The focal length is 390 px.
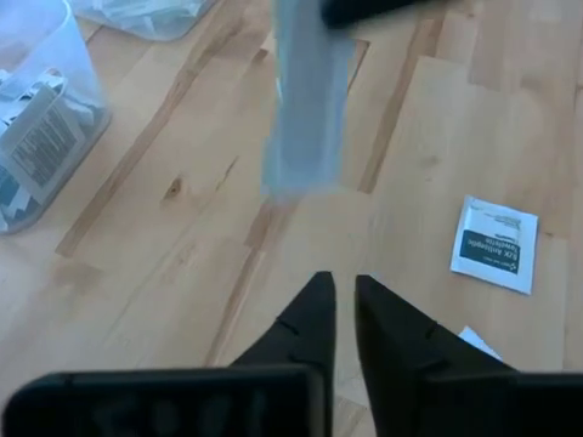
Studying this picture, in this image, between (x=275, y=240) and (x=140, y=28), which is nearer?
(x=275, y=240)

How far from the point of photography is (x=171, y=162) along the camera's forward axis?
282mm

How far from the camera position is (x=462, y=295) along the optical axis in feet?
0.753

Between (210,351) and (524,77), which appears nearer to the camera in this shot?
(210,351)

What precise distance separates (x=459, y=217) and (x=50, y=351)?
257 mm

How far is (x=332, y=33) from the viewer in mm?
122

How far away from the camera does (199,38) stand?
0.349 meters

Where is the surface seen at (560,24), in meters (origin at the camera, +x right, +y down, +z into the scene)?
(0.253, -0.182, 0.354)

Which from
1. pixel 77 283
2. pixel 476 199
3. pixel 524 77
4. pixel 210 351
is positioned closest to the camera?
pixel 210 351

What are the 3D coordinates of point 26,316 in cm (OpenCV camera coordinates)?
(-15.1, 5.6, 23.0)

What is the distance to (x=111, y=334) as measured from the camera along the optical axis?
0.734 feet

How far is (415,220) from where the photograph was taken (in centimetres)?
25.5

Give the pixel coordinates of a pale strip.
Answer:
[307, 103]

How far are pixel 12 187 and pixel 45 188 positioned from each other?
0.020m

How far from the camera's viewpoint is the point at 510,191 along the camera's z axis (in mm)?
265

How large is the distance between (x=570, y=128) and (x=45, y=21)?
453mm

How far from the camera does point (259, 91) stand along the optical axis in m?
0.315
